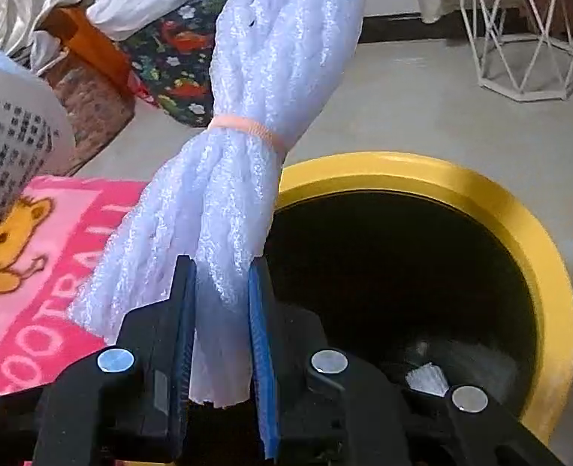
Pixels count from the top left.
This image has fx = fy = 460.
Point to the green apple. not in frame
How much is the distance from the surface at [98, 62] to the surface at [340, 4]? approx. 165.1 centimeters
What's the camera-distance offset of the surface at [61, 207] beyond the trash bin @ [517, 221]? approx. 17.9 centimeters
